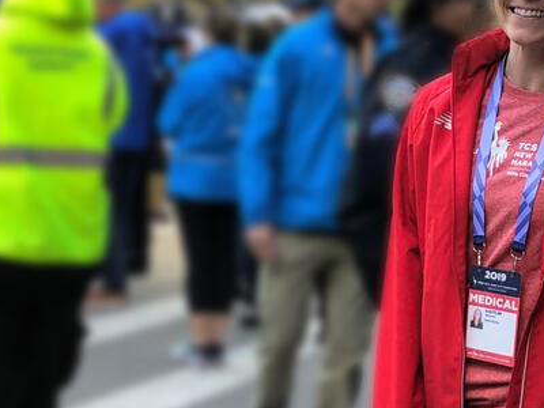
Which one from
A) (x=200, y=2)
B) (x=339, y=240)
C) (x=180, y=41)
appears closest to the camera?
(x=339, y=240)

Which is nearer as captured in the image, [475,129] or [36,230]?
[475,129]

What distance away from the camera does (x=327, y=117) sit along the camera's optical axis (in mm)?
5565

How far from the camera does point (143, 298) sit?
10767mm

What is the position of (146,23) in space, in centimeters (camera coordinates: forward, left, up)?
(1052, 89, 127)

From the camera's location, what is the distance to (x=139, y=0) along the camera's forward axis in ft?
127

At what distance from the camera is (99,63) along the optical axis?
4.81 meters

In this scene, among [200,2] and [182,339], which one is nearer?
[182,339]

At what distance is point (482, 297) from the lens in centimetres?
255

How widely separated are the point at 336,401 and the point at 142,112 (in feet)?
17.7

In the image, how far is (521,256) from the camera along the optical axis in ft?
8.21

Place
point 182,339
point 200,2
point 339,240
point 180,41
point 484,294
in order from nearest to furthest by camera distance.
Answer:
point 484,294 < point 339,240 < point 182,339 < point 180,41 < point 200,2

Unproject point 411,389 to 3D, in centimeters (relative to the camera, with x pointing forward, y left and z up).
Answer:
(263, -25, -33)

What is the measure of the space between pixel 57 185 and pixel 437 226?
2249mm

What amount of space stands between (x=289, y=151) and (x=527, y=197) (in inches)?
126

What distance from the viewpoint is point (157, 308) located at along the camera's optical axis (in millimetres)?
10374

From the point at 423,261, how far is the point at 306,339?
6668 mm

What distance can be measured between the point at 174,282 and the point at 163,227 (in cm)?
387

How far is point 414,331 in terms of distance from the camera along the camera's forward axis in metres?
2.64

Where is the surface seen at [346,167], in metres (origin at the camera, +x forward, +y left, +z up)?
(5.54, -0.28, 0.13)

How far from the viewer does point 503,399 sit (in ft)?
8.37

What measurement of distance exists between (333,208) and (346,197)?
736 millimetres
